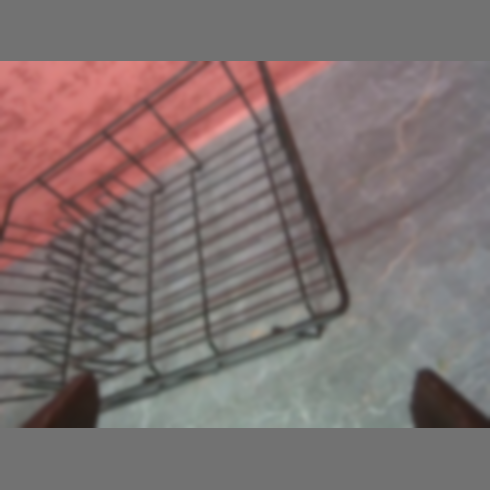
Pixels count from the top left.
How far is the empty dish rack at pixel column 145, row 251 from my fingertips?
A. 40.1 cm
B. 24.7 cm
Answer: A
